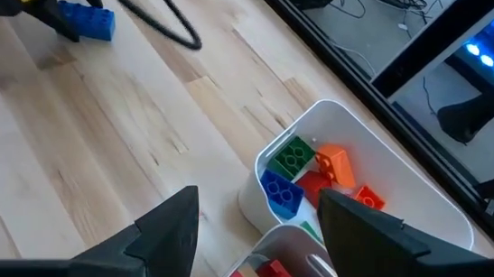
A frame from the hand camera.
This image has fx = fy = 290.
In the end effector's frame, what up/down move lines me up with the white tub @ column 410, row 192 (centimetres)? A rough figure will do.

10 down

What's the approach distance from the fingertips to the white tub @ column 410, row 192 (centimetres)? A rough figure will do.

18

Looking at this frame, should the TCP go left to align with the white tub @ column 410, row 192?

no

